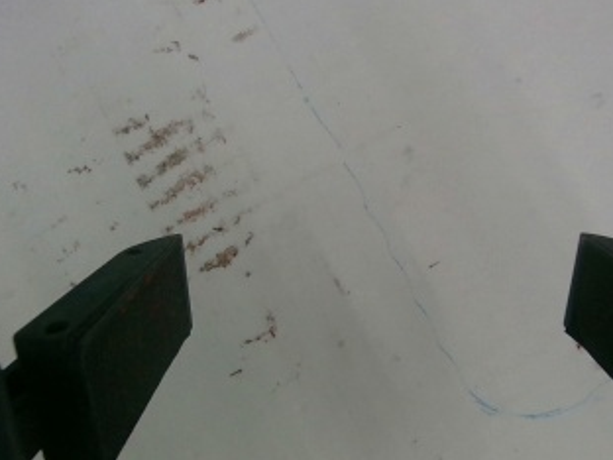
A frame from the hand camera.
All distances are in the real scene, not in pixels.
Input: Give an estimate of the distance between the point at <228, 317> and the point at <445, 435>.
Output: Approx. 9.5cm
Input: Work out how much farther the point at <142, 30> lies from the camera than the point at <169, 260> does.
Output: Approx. 9.6cm
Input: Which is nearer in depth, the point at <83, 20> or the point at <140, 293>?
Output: The point at <140, 293>
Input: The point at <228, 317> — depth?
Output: Approx. 16.8cm
